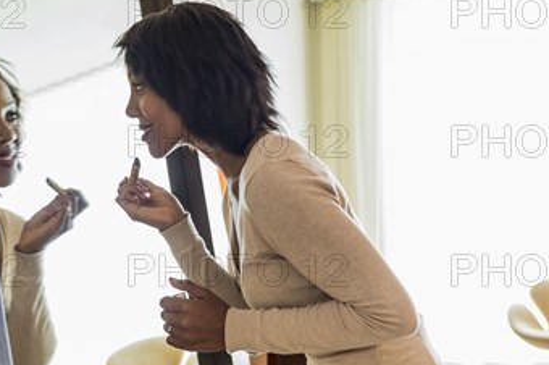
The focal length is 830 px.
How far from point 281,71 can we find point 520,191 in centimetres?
221

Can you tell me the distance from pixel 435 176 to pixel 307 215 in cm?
470

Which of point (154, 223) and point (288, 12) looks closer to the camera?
point (154, 223)

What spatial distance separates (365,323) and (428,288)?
4687 millimetres

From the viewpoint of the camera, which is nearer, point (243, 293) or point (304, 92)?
point (243, 293)

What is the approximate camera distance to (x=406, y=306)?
102 cm

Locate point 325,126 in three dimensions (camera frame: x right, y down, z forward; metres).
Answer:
(0.35, -0.39, 5.72)

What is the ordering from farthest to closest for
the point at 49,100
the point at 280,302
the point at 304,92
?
the point at 304,92 → the point at 280,302 → the point at 49,100

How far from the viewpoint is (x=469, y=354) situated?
551 cm

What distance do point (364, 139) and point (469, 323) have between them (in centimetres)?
142

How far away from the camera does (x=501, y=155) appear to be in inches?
218

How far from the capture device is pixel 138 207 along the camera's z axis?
123cm

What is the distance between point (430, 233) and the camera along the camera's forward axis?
559 centimetres

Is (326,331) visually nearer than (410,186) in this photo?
Yes

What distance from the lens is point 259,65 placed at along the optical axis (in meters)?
1.17

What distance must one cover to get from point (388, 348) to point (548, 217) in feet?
15.0

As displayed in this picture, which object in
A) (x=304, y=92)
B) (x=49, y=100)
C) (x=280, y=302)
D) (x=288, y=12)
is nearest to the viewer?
(x=49, y=100)

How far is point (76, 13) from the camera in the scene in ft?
3.74

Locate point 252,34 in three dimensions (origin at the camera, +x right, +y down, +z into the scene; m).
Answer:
(-0.09, -0.58, 3.26)

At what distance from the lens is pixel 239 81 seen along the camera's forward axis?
1.14 metres

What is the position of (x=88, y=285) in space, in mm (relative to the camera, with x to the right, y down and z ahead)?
(-233, 128, 1038)

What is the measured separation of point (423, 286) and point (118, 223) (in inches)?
181

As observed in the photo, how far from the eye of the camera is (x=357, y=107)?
5.66 metres
